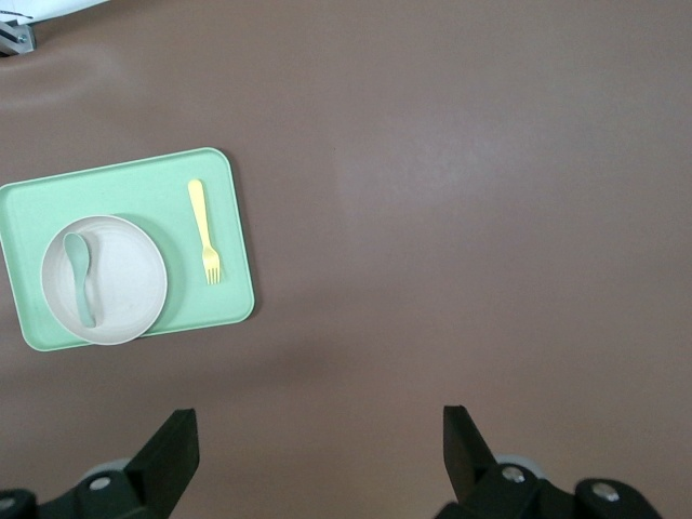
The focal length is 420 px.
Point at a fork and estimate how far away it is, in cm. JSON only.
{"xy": [210, 256], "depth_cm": 63.3}
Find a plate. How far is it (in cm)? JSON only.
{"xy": [125, 278], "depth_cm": 64.4}
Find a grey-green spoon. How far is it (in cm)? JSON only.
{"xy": [72, 242], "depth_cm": 63.1}
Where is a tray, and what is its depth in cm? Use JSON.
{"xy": [143, 191], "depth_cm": 63.2}
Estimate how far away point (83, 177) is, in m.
0.634
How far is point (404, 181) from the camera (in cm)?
61.1
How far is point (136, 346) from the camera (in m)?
0.662
